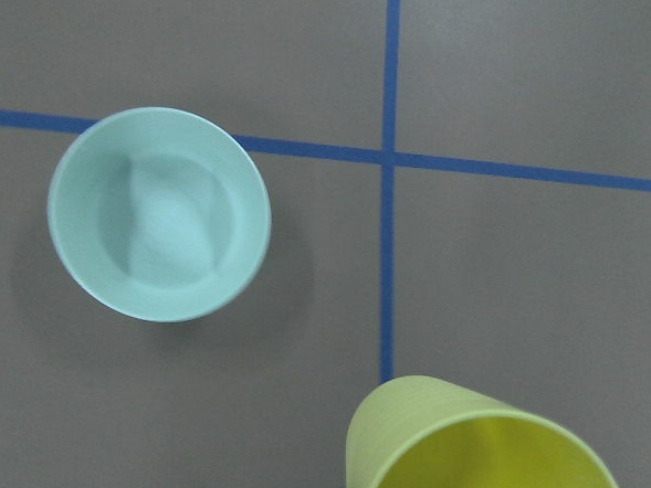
Taking depth into account, the spot at x=282, y=107 and the spot at x=307, y=433 are 8.9 inches apart.
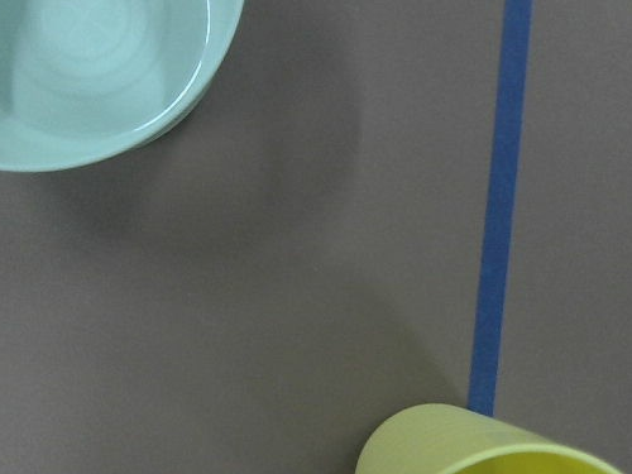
Taking depth into account, the spot at x=405, y=207 and the spot at x=415, y=396 are 2.7 inches apart.
